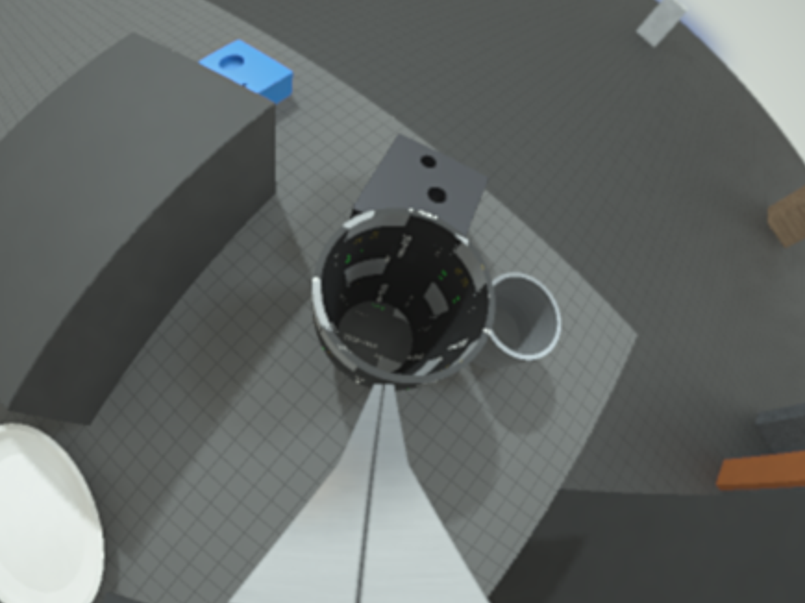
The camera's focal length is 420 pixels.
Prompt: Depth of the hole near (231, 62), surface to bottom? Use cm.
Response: 0.8 cm.

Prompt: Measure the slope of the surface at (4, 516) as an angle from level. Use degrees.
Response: 0°.

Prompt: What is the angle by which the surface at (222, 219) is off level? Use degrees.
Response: 90°.

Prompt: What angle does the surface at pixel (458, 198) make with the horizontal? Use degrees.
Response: 0°.

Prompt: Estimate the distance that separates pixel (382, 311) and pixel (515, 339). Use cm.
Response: 10.3 cm.

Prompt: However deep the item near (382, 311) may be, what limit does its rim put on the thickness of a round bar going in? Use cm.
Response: 8.5 cm.

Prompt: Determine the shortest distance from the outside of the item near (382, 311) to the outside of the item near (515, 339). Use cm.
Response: 1.4 cm.

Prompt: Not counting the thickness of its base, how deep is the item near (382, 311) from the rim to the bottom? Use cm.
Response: 9.0 cm.

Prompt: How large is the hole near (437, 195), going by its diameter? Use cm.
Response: 1.4 cm.

